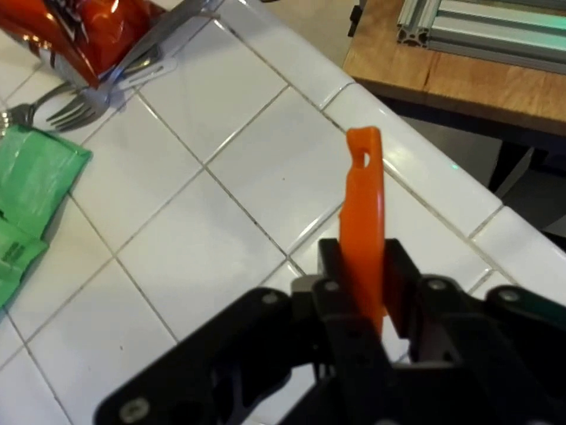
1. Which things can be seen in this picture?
A black gripper, an orange object with a hole near its end, green packets, a shiny red and orange packet, metal cutlery, a white tiled counter, and a wooden surface with a metal extrusion on it.
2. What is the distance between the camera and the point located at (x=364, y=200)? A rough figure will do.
approx. 0.16 meters
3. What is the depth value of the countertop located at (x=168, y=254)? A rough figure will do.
approx. 0.37 meters
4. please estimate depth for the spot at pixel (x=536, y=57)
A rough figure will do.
approx. 0.46 meters
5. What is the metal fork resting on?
The white tiled counter
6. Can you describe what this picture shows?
A black gripper holds a long orange object above a white tiled counter, with packets and metal cutlery off to the left and a wooden surface at the upper right.
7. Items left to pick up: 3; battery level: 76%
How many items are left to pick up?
There are 3 items left to pick up.
